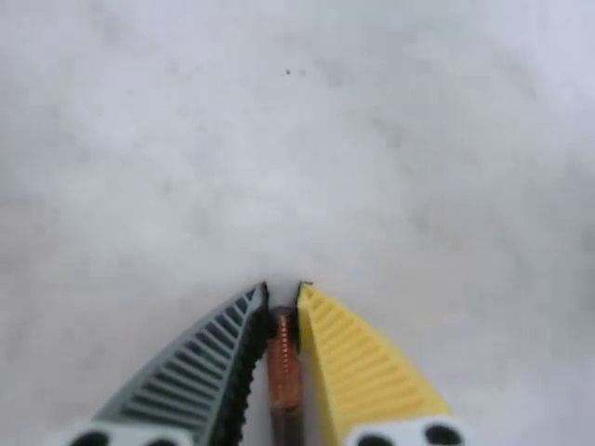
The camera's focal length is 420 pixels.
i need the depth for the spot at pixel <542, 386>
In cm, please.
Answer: The camera is 14.9 cm from the spot at pixel <542, 386>.
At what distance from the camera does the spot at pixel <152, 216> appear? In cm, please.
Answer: Somewhere near 12.9 cm.
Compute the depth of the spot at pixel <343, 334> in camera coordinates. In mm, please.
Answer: About 103 mm.
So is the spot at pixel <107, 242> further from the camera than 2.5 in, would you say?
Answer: yes
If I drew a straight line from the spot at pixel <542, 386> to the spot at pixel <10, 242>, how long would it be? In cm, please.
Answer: About 18.2 cm.
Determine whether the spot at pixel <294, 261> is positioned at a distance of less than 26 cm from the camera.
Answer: yes
